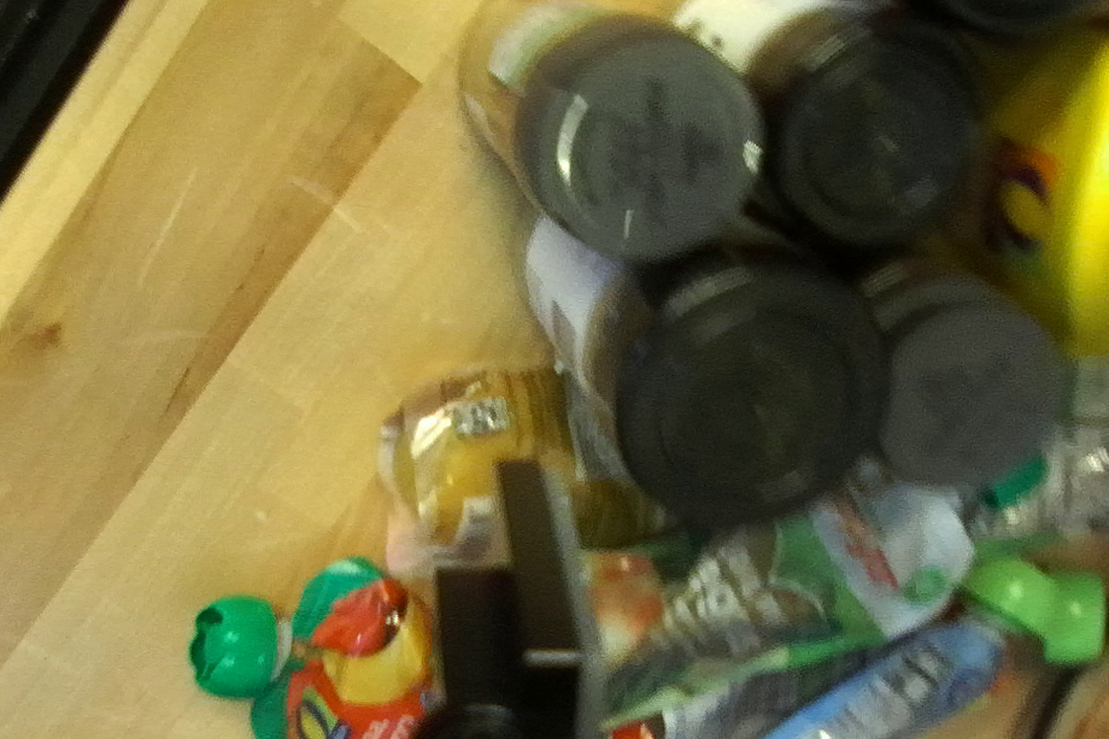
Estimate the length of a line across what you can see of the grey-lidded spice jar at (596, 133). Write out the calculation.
Physical span ≈ 3.9 cm
Edge pixels: (541, 208), (675, 30)
Span in the image = sqrt((675 - 541)^2 + (208 - 30)^2) = 223 px
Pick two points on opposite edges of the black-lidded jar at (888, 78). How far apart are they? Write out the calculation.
Physical span ≈ 4.0 cm
Edge pixels: (768, 134), (960, 46)
Span in the image = sqrt((960 - 768)^2 + (134 - 46)^2) = 211 px
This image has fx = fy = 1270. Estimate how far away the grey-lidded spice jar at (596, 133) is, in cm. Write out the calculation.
Depth = focal length * physical span / span in the image = 1270 * 3.9 / 223 = 22.2 cm
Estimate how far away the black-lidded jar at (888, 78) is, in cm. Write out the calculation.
Depth = focal length * physical span / span in the image = 1270 * 4.0 / 211 = 24.1 cm
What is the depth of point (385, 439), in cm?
36.8
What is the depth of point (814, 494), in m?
0.253
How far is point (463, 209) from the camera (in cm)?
34.9
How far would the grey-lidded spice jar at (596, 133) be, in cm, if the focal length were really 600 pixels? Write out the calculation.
Depth = focal length * physical span / span in the image = 600 * 3.9 / 223 = 10.5 cm
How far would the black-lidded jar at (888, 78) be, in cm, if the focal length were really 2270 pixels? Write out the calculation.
Depth = focal length * physical span / span in the image = 2270 * 4.0 / 211 = 43.0 cm
